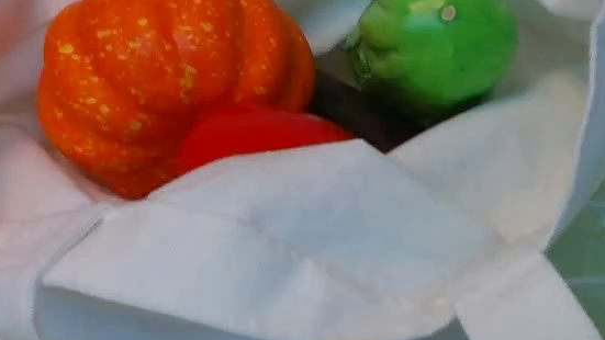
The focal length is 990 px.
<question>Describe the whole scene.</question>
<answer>A white cloth bag lies open with several fruit- or vegetable-like items inside. An orange pumpkin with yellow speckles is on the left, a smooth red item is partly hidden in the middle, and a shiny green item is at the upper right next to something dark. A bit of green surface shows at the right edge.</answer>
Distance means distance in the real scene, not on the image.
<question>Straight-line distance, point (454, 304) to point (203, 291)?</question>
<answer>Around 2 in.</answer>
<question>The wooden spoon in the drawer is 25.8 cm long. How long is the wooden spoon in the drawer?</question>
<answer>25.8 cm</answer>
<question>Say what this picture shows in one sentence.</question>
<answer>The picture shows an orange pumpkin and other colorful produce-like items resting in white fabric.</answer>
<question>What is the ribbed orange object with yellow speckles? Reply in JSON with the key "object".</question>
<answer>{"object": "pumpkin"}</answer>
